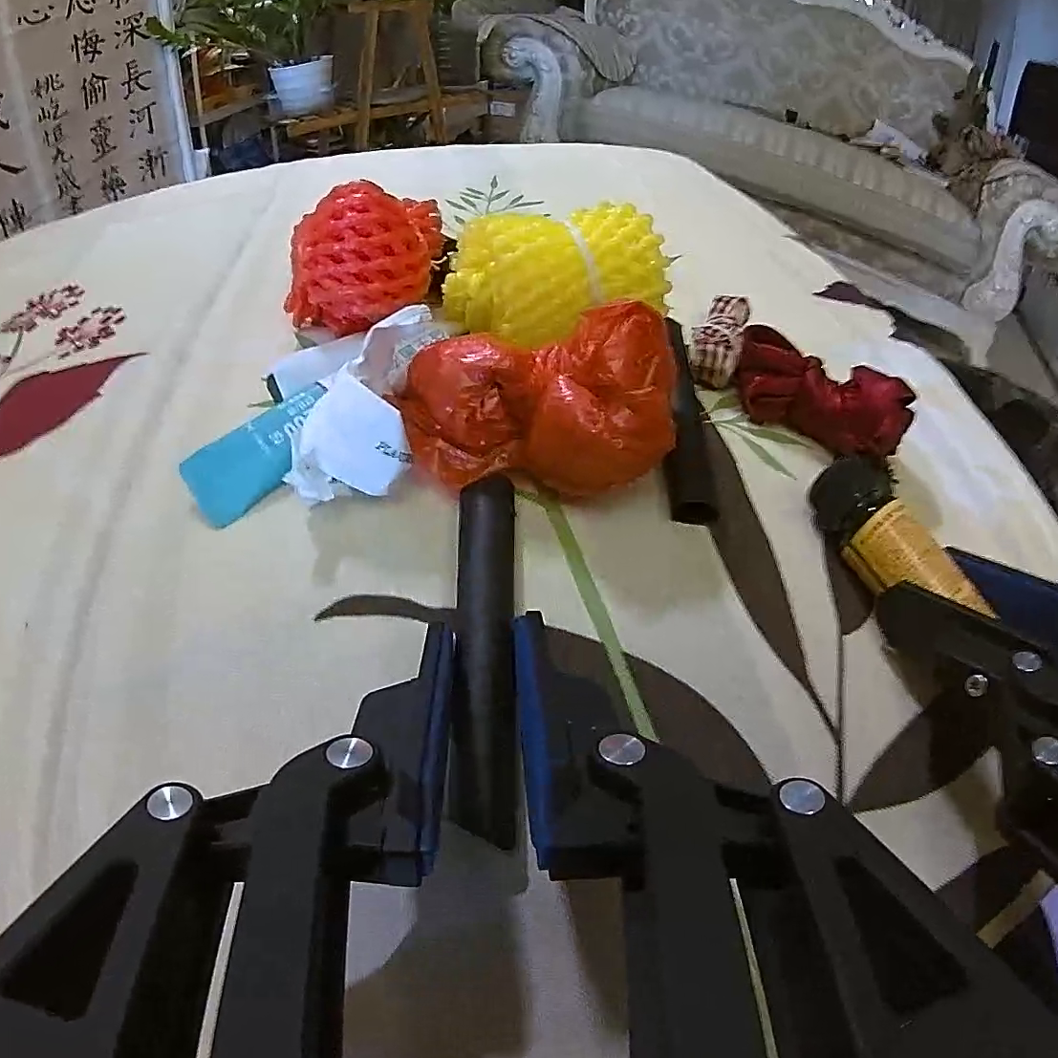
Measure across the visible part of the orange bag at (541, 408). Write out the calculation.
True size ≈ 3.9 cm
Endpoints: (529, 351), (561, 494)
Size in the image = √((561 − 529)² + (494 − 351)²) = 147 px
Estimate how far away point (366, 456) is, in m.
0.15
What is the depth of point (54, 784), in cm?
9.9
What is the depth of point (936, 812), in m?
0.10
